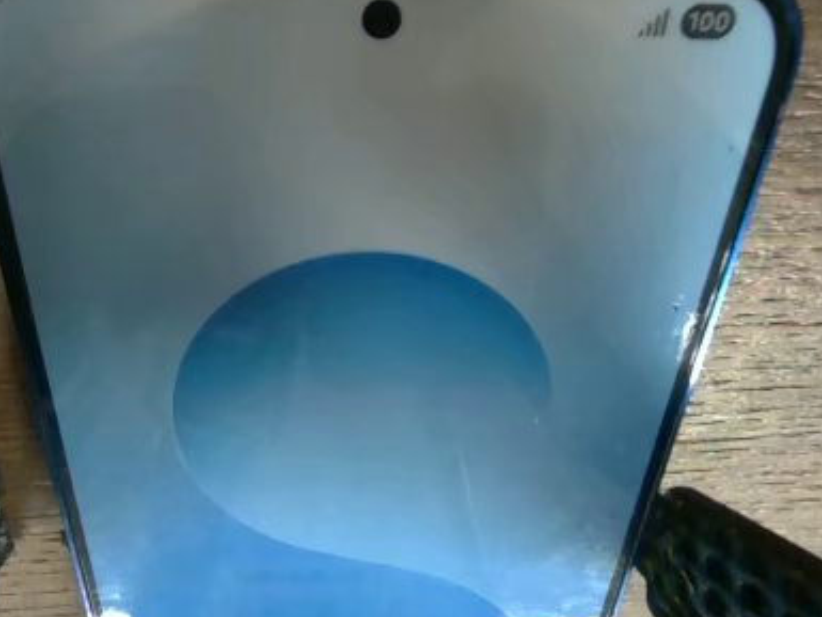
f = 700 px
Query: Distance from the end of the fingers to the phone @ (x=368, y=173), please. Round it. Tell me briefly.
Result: From the end effector fingertips to the phone @ (x=368, y=173) it is 5 cm.
